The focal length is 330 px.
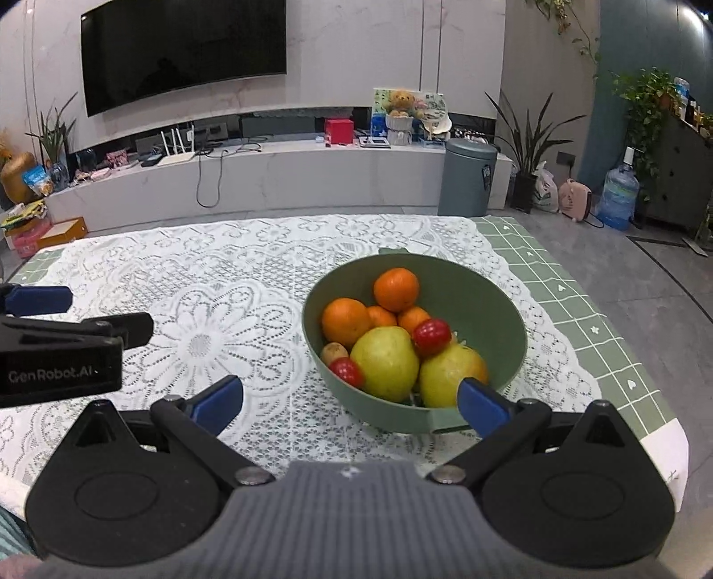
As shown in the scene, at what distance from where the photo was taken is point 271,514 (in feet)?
0.141

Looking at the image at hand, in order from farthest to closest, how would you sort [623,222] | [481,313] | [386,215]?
[623,222], [386,215], [481,313]

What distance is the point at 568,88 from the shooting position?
1.464 meters

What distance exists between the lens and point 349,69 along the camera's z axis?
1.445 m

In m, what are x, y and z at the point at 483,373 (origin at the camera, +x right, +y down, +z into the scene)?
(0.112, 0.062, 0.265)

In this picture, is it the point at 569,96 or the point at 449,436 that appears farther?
the point at 569,96

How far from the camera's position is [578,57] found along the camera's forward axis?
4.311ft

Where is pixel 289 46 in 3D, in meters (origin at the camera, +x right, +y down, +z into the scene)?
(-0.318, -1.307, 1.324)

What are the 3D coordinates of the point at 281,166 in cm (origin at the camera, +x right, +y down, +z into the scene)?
(-34.2, -65.3, 151.1)

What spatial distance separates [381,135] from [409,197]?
0.388m

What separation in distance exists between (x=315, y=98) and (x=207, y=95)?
1.956 ft

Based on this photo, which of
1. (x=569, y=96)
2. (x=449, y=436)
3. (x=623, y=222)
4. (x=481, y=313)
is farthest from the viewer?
(x=623, y=222)

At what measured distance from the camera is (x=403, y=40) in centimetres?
134.7

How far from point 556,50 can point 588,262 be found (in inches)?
53.32

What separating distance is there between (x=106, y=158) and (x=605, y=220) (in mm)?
3343

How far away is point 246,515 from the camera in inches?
1.65

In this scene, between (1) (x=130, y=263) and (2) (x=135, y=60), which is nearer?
(1) (x=130, y=263)

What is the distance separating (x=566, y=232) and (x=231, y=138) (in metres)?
1.984

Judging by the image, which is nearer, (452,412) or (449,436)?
(452,412)

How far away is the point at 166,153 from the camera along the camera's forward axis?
1.529 m

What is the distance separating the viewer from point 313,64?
4.617 feet

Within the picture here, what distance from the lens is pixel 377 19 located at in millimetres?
1265

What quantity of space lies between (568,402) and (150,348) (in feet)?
1.570
